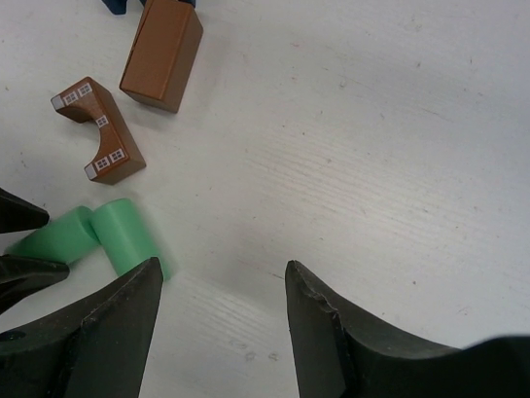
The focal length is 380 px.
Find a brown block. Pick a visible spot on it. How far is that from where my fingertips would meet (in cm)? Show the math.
Where the fingertips would meet: at (222, 270), depth ≈ 14.9 cm
Brown block: at (170, 32), depth ≈ 22.5 cm
Ahead = object depth − fingertip depth = 22.5 − 14.9 = 7.6 cm
Right of the fingertips ≈ -3.4 cm
Down from the fingertips ≈ -13.2 cm
Distance = √(ahead² + right² + down²) = √(7.6² + (-3.4)² + (-13.2)²) = 15.6 cm
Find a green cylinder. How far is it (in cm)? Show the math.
Position in the image: (66, 240)
Opposite edges: (45, 226), (66, 263)
Size in pixels = √((66 − 45)² + (263 − 226)²) = 43 px
Physical size ≈ 2.7 cm
Distance from the camera = focal length × physical size ÷ size in pixels = 380 × 2.7 ÷ 43 = 23.9 cm
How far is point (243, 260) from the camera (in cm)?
25.1
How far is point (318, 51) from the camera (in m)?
0.24
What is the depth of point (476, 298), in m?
0.23
